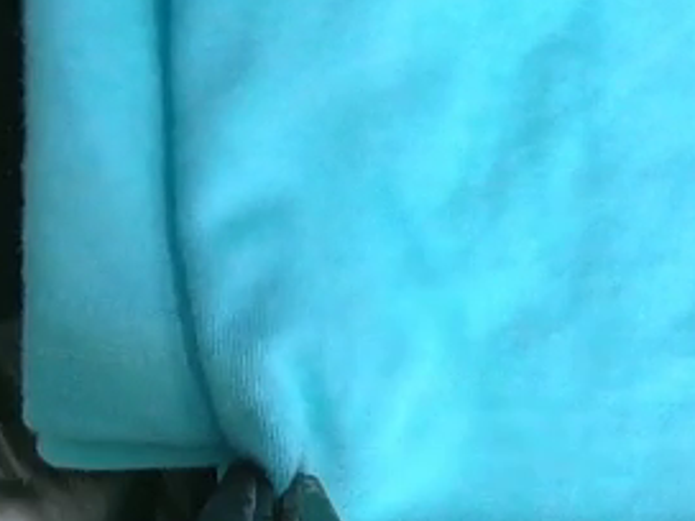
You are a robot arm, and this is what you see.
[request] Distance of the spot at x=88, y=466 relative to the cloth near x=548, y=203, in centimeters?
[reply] 7.9
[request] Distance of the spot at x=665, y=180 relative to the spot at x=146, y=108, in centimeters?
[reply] 8.9
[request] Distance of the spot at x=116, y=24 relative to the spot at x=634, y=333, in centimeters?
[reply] 9.7
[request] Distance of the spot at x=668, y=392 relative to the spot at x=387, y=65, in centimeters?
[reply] 7.8
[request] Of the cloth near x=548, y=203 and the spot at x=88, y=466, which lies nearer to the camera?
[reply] spot at x=88, y=466
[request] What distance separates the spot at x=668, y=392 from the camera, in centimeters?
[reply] 17.2
